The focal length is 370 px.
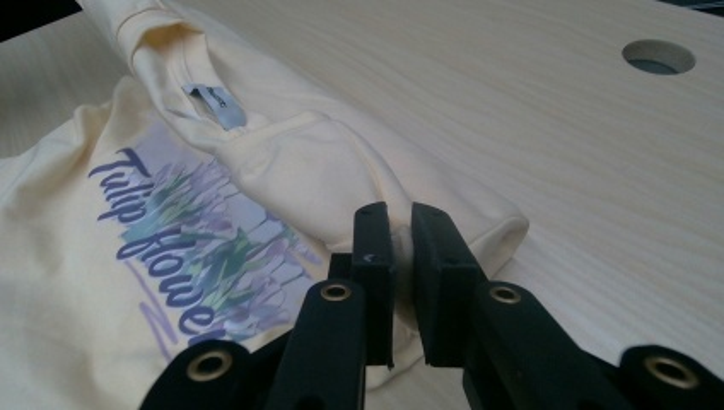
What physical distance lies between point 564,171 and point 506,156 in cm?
3.7

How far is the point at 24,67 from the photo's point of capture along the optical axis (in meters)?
0.401

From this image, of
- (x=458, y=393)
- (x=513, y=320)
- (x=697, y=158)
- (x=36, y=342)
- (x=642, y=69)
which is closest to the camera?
(x=513, y=320)

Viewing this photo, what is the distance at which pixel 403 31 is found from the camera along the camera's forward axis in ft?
1.163

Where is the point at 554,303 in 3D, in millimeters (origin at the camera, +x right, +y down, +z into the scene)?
(98, 50, 187)

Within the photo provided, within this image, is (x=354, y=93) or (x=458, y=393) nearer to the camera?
(x=458, y=393)

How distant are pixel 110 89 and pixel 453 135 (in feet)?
1.067

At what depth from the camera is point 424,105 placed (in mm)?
284

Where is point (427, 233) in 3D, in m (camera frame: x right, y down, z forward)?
(0.015, 0.006, 0.081)

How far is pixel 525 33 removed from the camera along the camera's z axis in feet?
1.091

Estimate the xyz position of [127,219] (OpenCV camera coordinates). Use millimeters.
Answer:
(-158, 10, 249)

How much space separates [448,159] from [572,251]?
0.093 metres

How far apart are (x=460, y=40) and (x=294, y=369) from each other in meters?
0.349

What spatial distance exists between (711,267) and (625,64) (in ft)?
0.593

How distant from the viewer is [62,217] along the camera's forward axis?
0.256 m

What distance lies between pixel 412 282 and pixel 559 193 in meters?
0.178

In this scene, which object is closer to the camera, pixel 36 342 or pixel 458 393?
pixel 458 393

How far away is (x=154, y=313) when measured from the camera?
20.5cm

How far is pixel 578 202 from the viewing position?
0.725ft

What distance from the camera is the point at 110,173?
0.278 m

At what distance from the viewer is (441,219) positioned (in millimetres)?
88

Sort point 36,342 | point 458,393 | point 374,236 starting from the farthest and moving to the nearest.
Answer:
point 36,342 > point 458,393 > point 374,236
